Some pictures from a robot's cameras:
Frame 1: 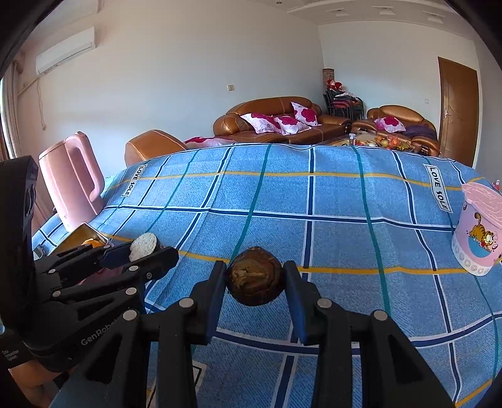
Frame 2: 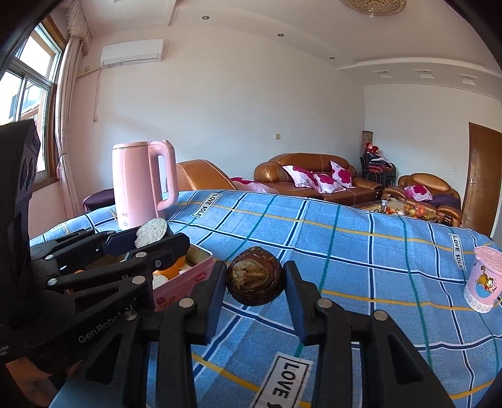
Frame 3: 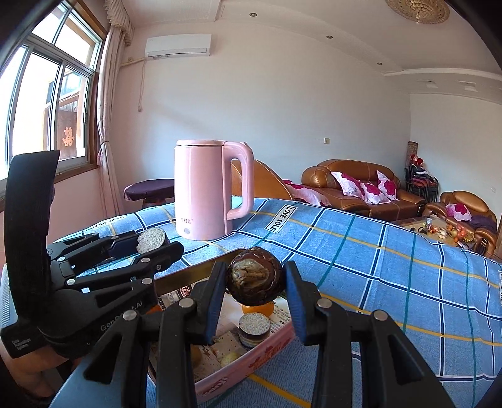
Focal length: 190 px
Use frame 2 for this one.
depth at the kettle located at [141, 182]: 15.4 inches
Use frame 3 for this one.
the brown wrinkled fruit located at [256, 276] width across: 1.4 inches
